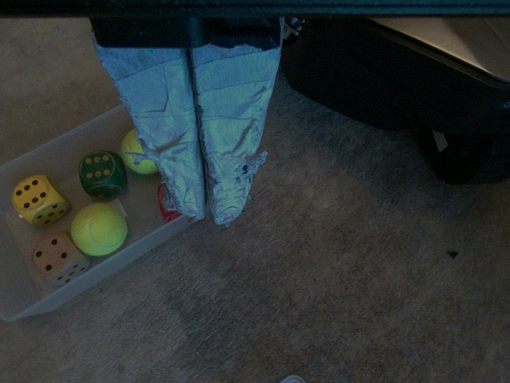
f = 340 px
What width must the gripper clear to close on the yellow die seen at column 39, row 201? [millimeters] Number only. 52
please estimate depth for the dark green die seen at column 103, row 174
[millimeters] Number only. 429
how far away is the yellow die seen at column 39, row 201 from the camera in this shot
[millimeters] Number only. 417
